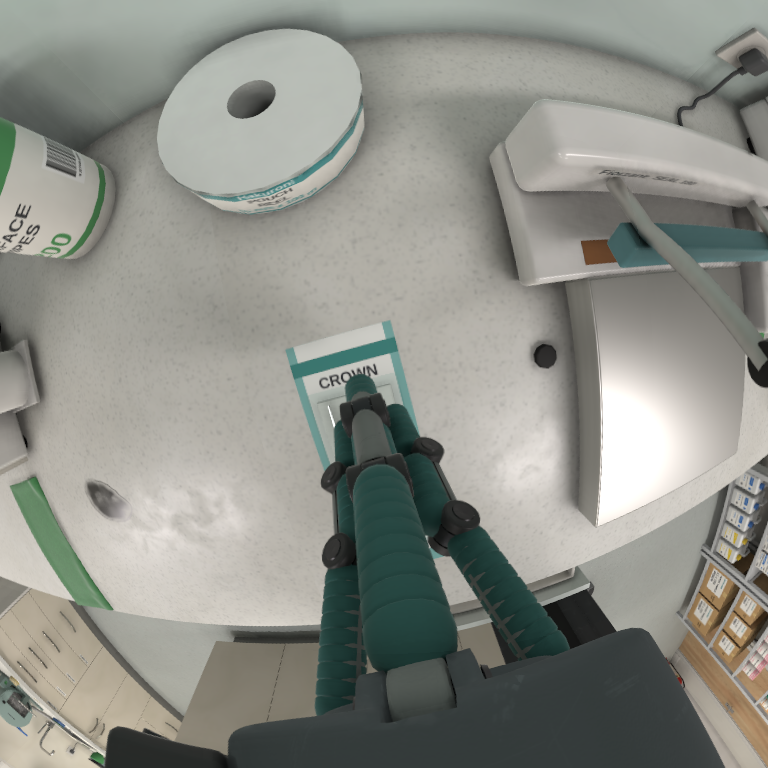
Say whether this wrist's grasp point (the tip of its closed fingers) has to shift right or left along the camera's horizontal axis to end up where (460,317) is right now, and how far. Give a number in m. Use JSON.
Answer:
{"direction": "right", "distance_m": 0.070}

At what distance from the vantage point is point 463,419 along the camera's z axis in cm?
29.2

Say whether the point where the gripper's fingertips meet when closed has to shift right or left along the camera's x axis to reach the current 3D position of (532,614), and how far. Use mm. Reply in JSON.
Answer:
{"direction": "right", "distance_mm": 52}

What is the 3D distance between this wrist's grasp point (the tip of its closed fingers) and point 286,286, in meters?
0.15

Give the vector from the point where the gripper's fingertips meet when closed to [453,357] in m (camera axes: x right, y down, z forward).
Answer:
(0.065, -0.042, 0.107)

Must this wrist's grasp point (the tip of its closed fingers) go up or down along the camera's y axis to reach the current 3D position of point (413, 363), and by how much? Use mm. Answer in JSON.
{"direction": "up", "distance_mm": 36}

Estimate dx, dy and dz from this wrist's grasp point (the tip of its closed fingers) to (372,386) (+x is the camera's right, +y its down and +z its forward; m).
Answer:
(0.002, -0.018, -0.011)

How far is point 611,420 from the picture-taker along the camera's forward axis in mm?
255

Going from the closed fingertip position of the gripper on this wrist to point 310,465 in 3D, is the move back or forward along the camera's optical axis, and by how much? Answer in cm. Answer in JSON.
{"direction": "forward", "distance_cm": 12.2}

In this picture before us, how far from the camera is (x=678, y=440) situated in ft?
0.86

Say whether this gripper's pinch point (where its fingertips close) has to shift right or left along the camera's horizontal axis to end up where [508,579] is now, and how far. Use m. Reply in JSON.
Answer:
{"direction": "right", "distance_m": 0.047}

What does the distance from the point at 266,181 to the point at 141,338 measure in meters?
0.19

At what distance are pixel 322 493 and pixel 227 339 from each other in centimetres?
16.2

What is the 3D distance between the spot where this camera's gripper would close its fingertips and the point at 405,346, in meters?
0.12

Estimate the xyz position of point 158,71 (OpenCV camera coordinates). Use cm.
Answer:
(-21.3, -29.5, 17.5)

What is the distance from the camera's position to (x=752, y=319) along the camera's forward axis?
23.1 cm

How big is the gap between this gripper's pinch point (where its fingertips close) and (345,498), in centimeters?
5.1

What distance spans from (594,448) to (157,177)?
0.49 m

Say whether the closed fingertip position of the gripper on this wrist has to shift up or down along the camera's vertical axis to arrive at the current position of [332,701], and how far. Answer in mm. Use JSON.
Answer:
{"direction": "down", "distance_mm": 73}

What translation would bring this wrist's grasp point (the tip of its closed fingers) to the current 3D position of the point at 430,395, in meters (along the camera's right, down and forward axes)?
(0.046, -0.010, 0.112)
